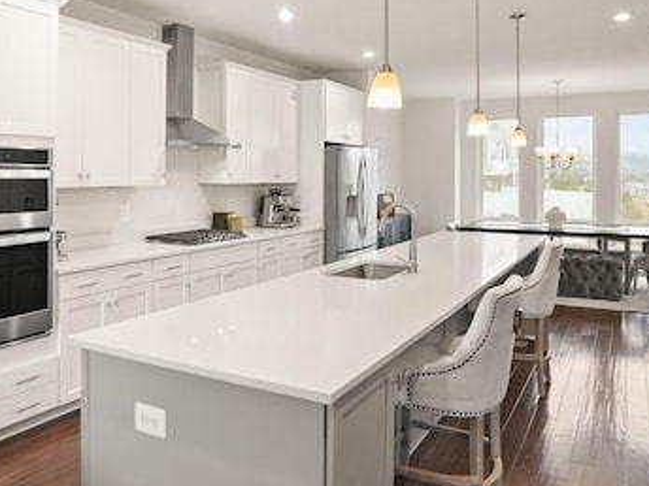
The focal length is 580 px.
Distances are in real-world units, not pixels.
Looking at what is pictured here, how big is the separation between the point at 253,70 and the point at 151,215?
5.41 feet

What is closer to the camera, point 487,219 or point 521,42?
point 521,42

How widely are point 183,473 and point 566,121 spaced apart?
28.3 feet

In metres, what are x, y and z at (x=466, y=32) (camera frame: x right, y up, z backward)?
(1.25, 1.86, -4.95)

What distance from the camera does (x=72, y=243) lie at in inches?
158

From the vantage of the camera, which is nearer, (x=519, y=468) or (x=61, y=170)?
(x=519, y=468)

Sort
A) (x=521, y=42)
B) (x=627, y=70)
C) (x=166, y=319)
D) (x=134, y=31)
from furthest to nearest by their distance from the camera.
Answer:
(x=627, y=70)
(x=521, y=42)
(x=134, y=31)
(x=166, y=319)

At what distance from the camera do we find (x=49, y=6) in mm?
3099

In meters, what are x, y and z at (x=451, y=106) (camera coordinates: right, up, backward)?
(2.10, 2.28, -9.43)

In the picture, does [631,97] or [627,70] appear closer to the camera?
[627,70]

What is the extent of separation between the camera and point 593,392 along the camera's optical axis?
12.9 feet

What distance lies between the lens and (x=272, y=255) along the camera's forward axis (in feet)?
16.9

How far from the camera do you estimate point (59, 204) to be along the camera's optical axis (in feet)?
12.8

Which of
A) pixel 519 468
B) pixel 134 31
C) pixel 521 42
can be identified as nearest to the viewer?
pixel 519 468

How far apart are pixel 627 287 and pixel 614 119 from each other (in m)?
3.09

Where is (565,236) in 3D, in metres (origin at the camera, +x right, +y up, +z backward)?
(2.86, 0.10, -7.00)

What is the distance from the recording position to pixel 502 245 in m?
4.35

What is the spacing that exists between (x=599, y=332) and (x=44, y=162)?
15.6 feet

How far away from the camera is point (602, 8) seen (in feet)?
13.8

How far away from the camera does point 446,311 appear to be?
2287 mm

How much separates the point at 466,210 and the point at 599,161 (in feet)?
6.99

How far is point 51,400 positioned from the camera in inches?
132

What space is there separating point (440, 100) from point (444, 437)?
723 centimetres
